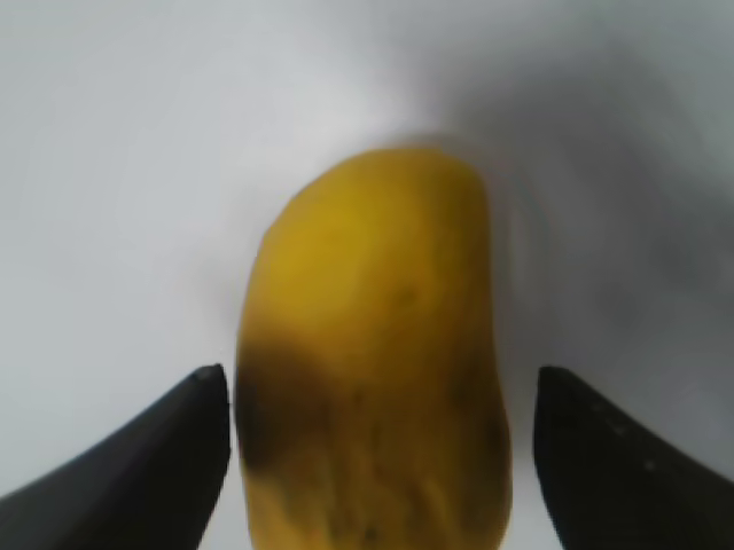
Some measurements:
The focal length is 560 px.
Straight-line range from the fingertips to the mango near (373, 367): 1.8 cm.
